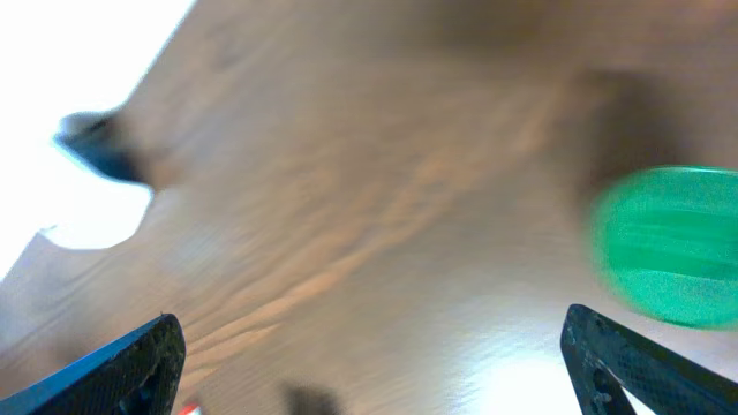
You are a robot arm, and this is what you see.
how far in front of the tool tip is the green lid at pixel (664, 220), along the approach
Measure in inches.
roughly 2.4 inches
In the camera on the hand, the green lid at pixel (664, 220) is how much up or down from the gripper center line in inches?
up by 0.2 inches
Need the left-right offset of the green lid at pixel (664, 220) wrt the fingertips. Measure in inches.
right by 4.7 inches
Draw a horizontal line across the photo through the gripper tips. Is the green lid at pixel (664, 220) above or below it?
above
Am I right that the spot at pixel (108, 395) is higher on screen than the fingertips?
no
